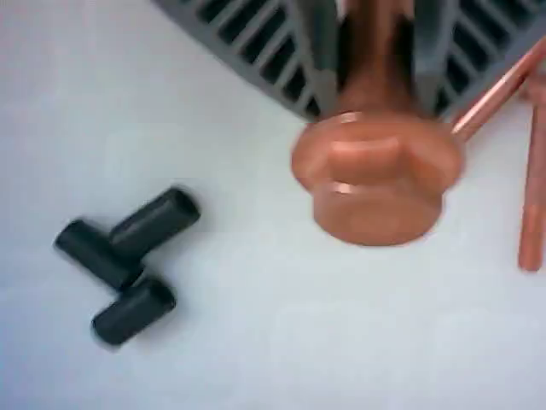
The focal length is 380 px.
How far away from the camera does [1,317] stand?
27.7 cm

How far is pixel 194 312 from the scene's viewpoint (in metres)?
0.292

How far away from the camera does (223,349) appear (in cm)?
29.0

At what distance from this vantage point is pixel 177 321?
29.0cm

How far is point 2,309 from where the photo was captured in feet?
0.915

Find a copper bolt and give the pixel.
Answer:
(375, 179)

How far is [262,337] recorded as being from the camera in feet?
0.961
